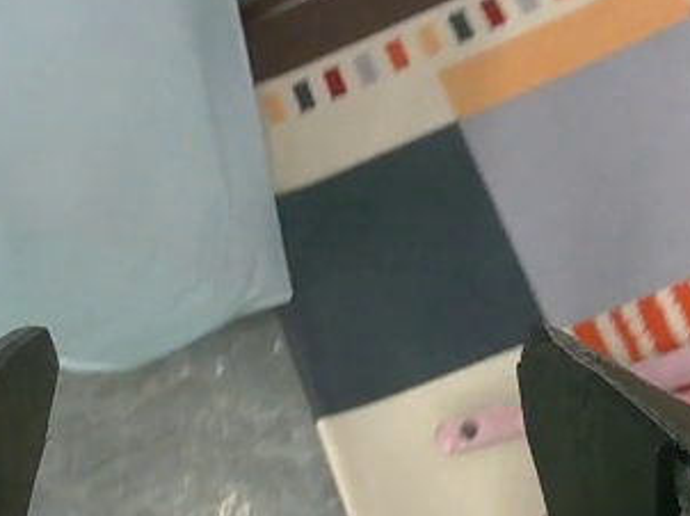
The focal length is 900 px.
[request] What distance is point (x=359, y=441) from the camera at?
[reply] Approx. 327 mm
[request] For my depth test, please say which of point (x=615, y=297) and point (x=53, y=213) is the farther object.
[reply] Point (x=615, y=297)
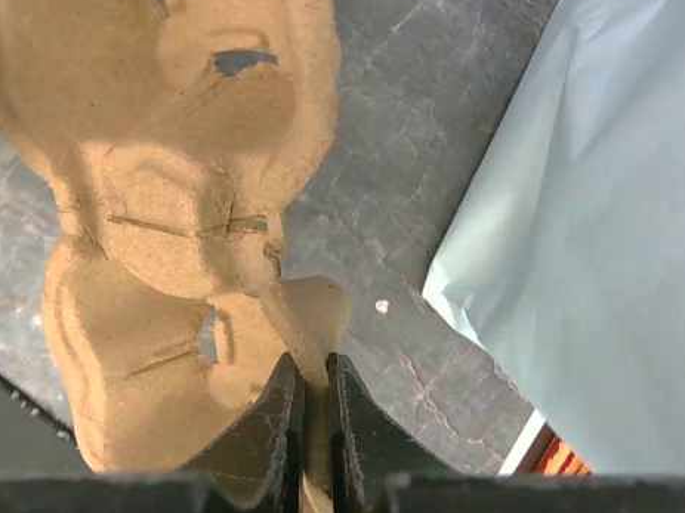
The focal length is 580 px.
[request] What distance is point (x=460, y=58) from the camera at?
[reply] Approx. 248 mm
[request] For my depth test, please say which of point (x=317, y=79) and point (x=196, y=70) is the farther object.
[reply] Point (x=196, y=70)
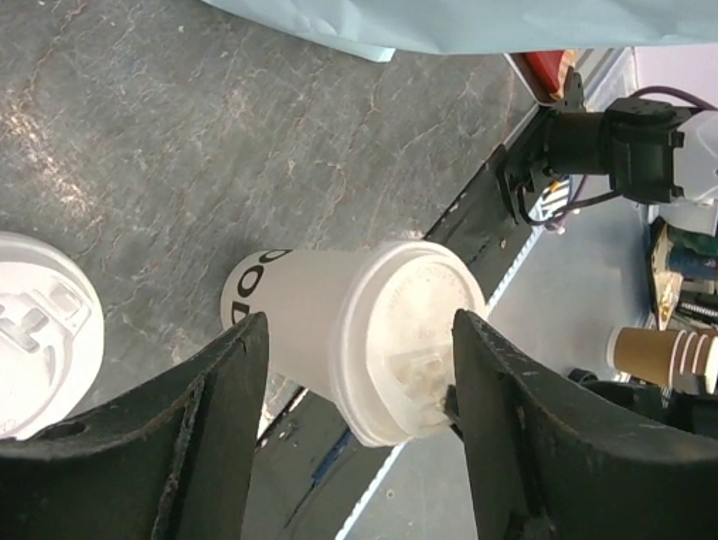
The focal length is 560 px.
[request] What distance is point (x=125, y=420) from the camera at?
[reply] Approx. 78 mm
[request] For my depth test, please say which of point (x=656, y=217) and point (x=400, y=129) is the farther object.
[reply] Point (x=656, y=217)
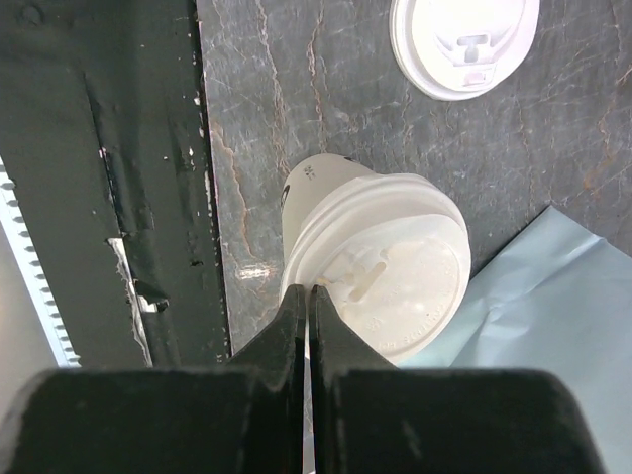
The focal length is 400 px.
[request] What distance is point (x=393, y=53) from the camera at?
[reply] Approx. 244 mm
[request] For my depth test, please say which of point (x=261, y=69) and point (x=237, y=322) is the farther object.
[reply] Point (x=237, y=322)
